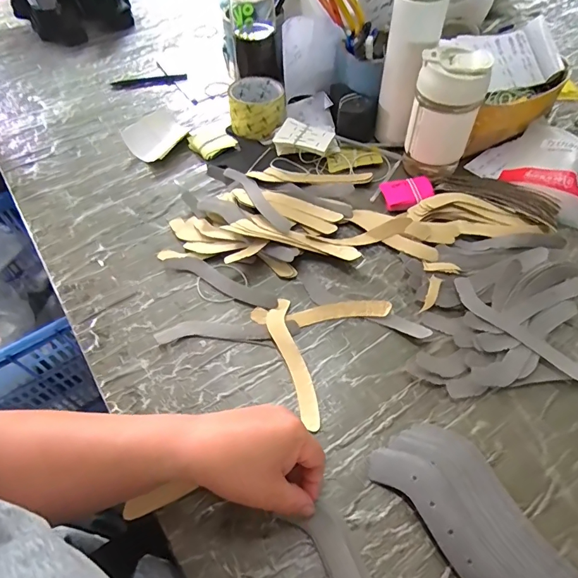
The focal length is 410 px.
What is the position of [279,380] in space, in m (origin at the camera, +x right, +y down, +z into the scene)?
(-0.009, 0.093, 0.416)

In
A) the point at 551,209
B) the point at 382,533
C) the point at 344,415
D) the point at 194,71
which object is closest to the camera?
the point at 382,533

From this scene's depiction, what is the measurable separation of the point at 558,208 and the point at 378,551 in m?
0.451

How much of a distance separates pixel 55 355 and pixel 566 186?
33.20 inches

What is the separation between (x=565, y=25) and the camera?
81.2cm

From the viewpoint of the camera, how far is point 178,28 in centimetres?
88.3

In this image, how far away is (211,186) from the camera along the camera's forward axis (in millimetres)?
592

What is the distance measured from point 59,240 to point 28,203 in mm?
102

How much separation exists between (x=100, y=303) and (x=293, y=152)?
0.345 meters

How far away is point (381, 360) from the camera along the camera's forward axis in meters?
0.428

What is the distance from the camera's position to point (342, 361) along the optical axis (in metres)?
0.427

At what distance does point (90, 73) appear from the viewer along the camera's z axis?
792 mm

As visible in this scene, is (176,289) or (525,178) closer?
(176,289)

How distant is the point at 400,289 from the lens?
47.9 centimetres

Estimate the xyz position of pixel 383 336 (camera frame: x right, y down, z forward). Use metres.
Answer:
(0.103, 0.052, 0.443)

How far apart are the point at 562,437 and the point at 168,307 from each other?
0.421 m

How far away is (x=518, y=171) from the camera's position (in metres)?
0.554

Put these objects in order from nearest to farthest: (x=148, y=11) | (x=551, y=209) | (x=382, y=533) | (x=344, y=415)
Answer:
(x=382, y=533) < (x=344, y=415) < (x=551, y=209) < (x=148, y=11)

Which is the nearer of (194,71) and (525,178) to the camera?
(525,178)

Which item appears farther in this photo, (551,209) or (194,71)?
(194,71)

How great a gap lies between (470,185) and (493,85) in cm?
18.1

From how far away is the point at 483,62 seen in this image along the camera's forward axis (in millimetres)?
472

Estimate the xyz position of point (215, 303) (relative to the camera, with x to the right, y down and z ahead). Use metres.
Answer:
(-0.085, 0.017, 0.475)
